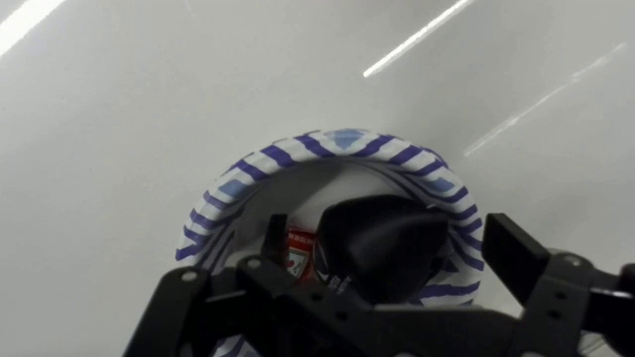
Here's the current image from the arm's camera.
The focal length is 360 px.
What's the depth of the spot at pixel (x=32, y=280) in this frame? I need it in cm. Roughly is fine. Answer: I'd say 25 cm.
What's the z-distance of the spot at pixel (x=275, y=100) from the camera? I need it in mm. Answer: Depth: 225 mm.
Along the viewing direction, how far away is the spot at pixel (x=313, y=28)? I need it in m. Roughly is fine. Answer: Maybe 0.22 m.
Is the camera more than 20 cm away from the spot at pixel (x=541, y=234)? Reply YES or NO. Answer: YES
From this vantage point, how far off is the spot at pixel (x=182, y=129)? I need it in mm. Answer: Close to 227 mm.
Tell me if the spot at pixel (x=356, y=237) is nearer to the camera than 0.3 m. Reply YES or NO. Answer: YES
